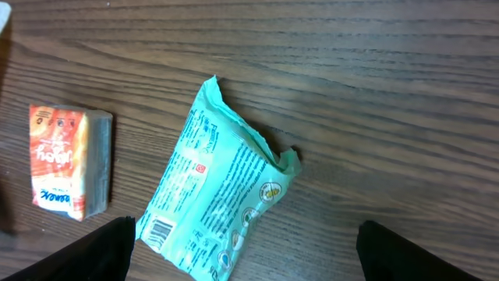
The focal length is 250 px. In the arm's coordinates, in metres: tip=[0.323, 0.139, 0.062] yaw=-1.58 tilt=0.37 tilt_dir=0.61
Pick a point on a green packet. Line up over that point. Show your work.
Green packet: at (228, 179)
Spot straight below the gripper: (263, 197)
Error right in the image: about -0.021 m
Error up in the image: about 0.007 m
Image right, in the arm's axes = (cos(yaw), sin(yaw)) = (cos(-1.58), sin(-1.58)) = (-0.009, -1.000)
Image up, in the arm's axes = (-sin(yaw), cos(yaw)) = (1.000, -0.009)
Move = error right * image right + error up * image up = -0.021 * (-0.009, -1.000) + 0.007 * (1.000, -0.009) = (0.007, 0.021) m
Goal = tip + move = (0.323, 0.139) + (0.007, 0.021) = (0.330, 0.160) m
Length of the move = sqrt(0.007^2 + 0.021^2) = 0.022 m
Lined up already (within 0.02 m)? 0.022 >= 0.02, so no
